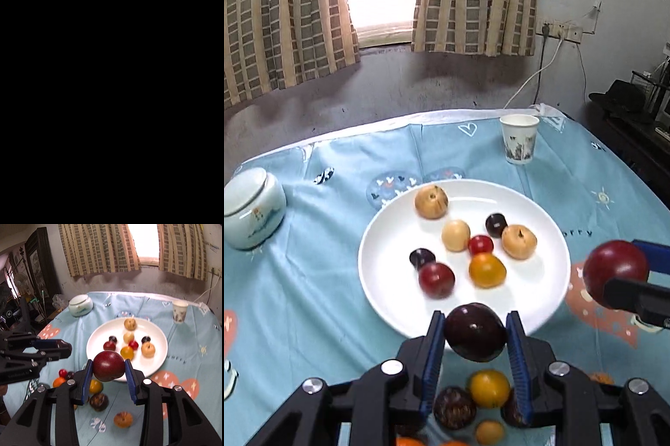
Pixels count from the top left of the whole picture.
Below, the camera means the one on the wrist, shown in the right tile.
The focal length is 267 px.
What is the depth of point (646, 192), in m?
0.453
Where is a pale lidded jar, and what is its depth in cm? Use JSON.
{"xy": [251, 209], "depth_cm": 28.1}
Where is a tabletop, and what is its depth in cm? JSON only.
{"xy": [310, 321], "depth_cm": 26.1}
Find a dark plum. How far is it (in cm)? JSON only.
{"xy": [474, 332], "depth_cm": 10.7}
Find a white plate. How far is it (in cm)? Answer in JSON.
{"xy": [388, 278], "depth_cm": 29.9}
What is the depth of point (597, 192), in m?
0.434
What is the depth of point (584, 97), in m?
1.126
